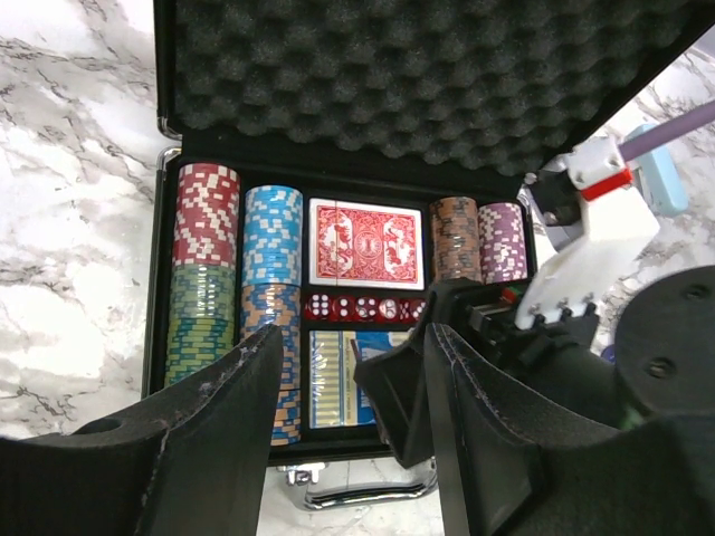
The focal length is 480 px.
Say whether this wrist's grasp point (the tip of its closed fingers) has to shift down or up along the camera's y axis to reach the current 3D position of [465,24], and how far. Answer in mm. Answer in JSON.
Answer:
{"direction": "up", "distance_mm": 159}

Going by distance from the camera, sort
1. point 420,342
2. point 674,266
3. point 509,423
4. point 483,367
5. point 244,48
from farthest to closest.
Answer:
point 674,266
point 244,48
point 420,342
point 483,367
point 509,423

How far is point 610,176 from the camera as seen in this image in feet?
0.618

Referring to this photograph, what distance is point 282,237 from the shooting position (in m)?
0.323

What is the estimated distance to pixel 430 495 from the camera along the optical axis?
36.3 centimetres

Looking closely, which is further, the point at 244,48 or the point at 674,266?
the point at 674,266

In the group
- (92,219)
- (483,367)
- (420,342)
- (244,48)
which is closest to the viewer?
(483,367)

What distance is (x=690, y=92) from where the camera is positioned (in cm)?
59.2

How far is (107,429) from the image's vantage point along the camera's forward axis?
73 mm

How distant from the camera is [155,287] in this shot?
30.2 centimetres

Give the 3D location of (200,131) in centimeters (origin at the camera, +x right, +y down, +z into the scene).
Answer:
(-10.4, -9.1, 32.8)

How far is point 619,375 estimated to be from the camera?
0.389 ft

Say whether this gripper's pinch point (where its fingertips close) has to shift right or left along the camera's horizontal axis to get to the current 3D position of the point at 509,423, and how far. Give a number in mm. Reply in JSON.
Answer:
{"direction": "right", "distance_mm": 23}

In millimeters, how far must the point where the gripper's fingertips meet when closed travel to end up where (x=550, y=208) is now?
105

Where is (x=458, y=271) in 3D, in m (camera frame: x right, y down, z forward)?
(0.077, 0.003, 0.363)

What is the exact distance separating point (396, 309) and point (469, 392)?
271 mm

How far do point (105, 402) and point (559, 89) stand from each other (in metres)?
0.362

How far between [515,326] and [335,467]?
0.202 metres

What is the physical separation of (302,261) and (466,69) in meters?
0.168

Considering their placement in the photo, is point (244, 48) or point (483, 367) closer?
point (483, 367)

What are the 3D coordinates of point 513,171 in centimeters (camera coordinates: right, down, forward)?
(13.1, -8.1, 40.1)

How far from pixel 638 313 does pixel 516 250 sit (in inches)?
10.32

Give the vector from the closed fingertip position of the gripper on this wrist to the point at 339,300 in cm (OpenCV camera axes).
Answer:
(-1.2, 0.3, 19.7)

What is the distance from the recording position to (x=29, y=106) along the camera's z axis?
33.7 cm

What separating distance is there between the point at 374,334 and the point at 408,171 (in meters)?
0.128

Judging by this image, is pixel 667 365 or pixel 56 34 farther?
pixel 56 34

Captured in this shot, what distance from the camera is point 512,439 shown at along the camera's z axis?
0.062 metres
